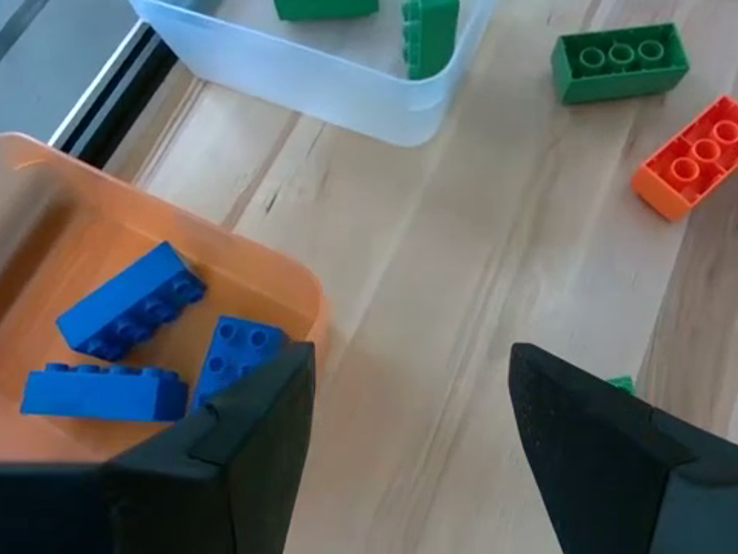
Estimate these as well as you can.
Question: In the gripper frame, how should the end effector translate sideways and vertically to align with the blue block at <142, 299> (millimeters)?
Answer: Left: 120 millimeters, down: 32 millimeters

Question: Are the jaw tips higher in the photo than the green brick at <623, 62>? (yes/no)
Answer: No

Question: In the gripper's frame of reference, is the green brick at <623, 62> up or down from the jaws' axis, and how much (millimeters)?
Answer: Up: 76 millimeters

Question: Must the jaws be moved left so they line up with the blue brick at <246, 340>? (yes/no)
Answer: Yes

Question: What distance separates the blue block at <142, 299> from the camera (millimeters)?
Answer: 233 millimeters

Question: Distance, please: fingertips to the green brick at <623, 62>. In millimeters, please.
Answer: 242 millimeters

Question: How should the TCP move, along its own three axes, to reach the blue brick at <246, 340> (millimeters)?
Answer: Left: 71 millimeters, down: 51 millimeters, forward: 114 millimeters

